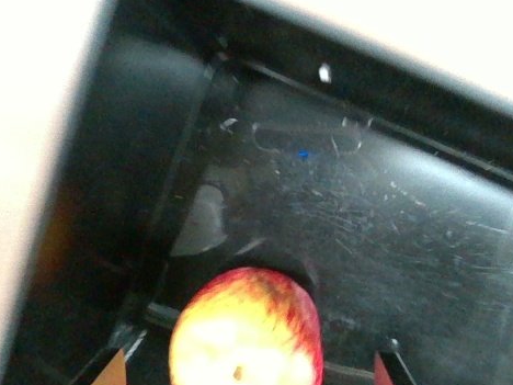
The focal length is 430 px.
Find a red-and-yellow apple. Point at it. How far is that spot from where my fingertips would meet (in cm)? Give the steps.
Where the fingertips would meet: pixel (249, 373), depth ≈ 16.4 cm
Red-and-yellow apple: pixel (247, 358), depth ≈ 17.4 cm
Forward = object depth - fingertip depth = 17.4 - 16.4 = 1.0 cm
Right of the fingertips ≈ -0.2 cm
Down from the fingertips ≈ -0.3 cm
Straight-line distance = √(forward² + right² + down²) = √(1.0² + (-0.2)² + (-0.3)²) = 1.1 cm
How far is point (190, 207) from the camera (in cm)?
23.2
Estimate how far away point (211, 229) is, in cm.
23.4
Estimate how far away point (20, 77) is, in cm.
23.5
